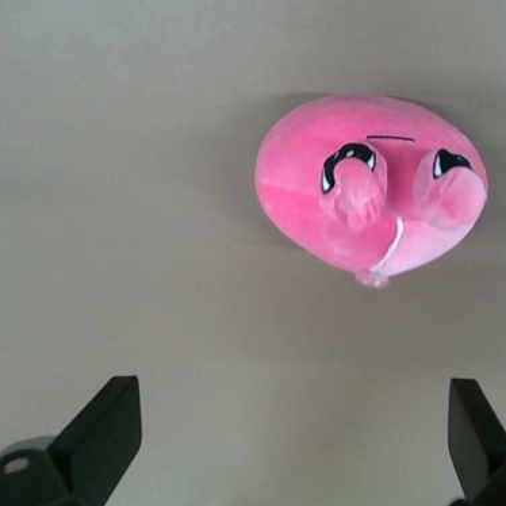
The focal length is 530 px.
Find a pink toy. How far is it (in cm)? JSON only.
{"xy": [367, 179], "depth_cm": 31.8}
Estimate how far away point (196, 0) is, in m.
0.461
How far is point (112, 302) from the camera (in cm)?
54.9
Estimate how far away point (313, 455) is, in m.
0.612
